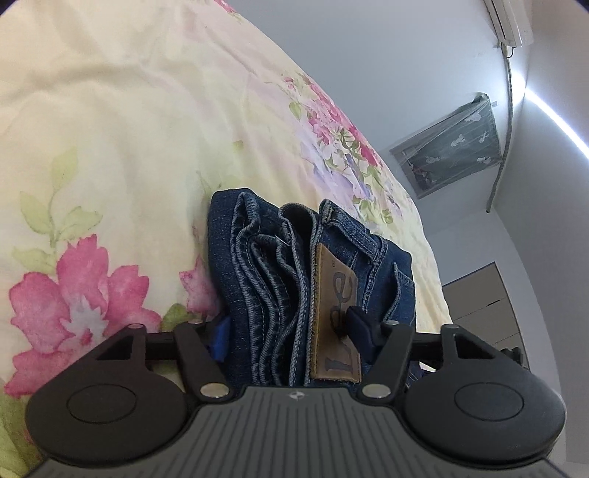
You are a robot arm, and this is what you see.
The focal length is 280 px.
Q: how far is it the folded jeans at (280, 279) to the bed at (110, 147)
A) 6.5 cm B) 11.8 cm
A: B)
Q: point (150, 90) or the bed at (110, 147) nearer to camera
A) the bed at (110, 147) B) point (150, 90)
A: A)
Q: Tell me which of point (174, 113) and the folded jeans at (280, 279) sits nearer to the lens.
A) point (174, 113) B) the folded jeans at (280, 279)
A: B)
